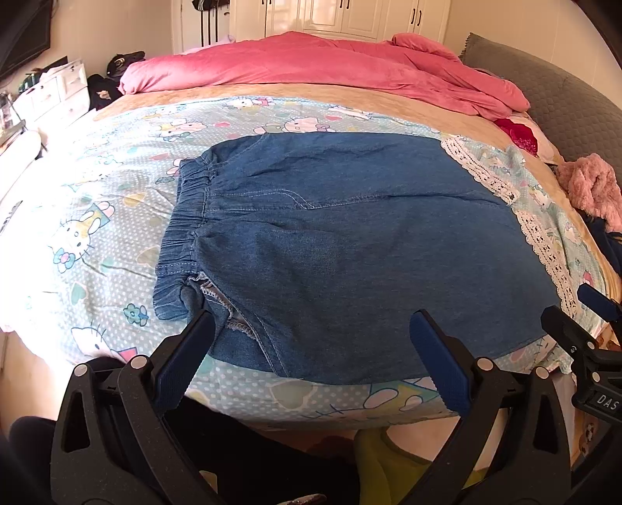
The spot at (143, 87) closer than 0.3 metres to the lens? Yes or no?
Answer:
no
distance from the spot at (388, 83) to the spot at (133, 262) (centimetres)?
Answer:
approximately 89.3 centimetres
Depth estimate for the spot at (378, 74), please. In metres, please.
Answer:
approximately 0.654 metres
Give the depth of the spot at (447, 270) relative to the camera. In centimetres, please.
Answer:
approximately 19.8 centimetres
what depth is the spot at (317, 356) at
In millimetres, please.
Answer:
approximately 145 millimetres
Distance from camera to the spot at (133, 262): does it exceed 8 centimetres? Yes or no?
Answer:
yes
